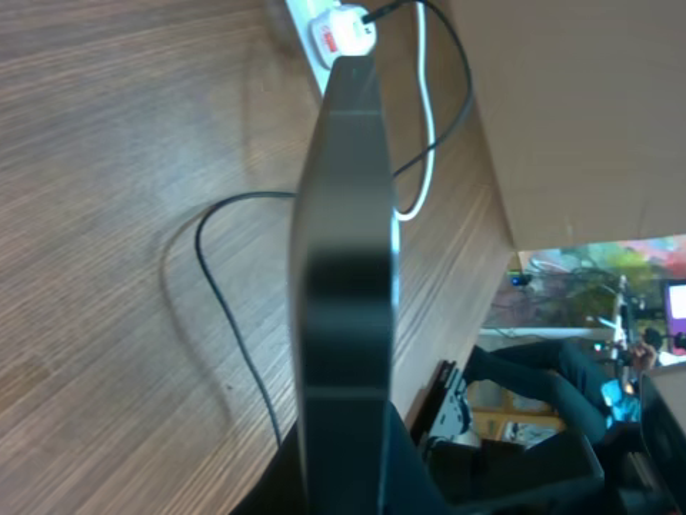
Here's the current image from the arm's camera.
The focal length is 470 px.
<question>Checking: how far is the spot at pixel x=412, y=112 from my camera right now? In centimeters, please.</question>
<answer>Approx. 63 cm</answer>
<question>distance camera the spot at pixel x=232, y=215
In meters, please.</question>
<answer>Approx. 0.38 m</answer>
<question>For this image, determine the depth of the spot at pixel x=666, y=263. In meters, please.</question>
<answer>Approx. 2.19 m</answer>
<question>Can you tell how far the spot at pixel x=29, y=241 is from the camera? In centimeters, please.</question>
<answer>Approx. 26 cm</answer>
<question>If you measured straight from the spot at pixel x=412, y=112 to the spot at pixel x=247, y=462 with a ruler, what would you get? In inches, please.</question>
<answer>Approx. 19 in</answer>
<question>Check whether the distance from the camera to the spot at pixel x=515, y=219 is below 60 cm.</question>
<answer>Nope</answer>
